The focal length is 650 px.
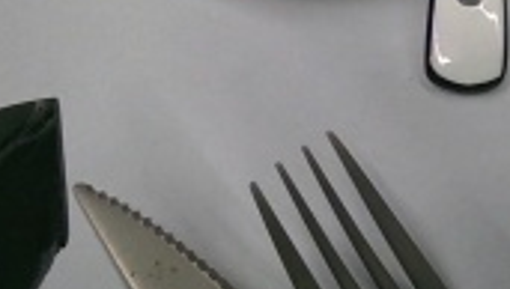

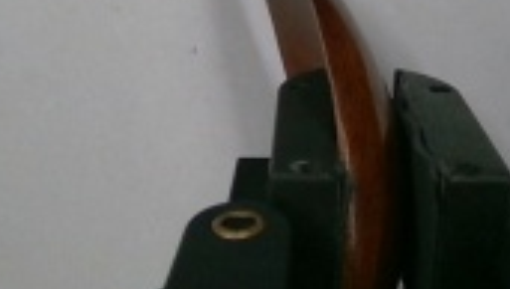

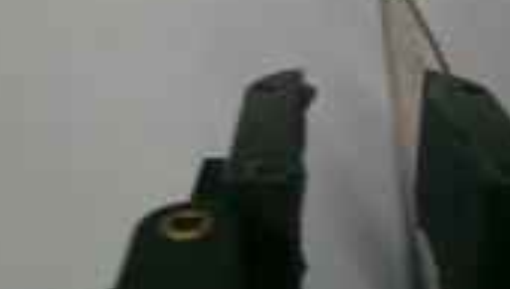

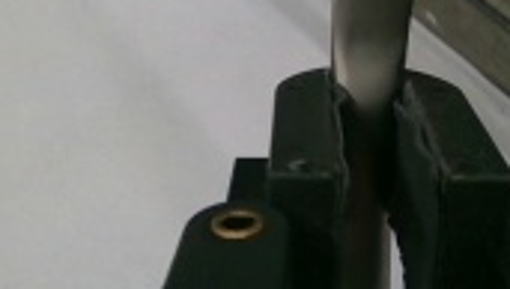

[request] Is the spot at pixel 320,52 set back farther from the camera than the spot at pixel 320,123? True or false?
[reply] true
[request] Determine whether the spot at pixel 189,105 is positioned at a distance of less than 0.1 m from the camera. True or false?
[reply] false
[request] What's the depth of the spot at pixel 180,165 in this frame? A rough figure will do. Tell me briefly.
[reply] Estimated at 0.20 m.
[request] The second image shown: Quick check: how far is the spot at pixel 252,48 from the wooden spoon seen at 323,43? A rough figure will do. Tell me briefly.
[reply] About 0.05 m.
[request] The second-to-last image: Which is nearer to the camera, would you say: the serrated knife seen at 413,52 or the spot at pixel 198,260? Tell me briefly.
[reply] The spot at pixel 198,260.
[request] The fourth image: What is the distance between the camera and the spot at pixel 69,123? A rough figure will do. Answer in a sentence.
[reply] It's 0.22 m away.
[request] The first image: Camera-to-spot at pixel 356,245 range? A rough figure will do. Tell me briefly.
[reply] Approximately 0.12 m.
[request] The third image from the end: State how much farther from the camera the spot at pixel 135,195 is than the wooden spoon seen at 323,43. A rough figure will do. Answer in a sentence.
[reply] The spot at pixel 135,195 is 0.04 m farther back.
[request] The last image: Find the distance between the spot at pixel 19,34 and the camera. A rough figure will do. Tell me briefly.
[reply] About 0.24 m from the camera.
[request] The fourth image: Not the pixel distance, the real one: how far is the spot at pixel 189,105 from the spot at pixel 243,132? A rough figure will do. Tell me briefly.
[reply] About 0.02 m.
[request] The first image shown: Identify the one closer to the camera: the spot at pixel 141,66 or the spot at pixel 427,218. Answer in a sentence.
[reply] That would be the spot at pixel 427,218.
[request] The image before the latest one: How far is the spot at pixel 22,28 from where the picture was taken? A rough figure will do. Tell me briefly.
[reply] 0.16 m.
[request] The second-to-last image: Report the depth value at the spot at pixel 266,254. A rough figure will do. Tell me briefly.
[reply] Approximately 0.08 m.
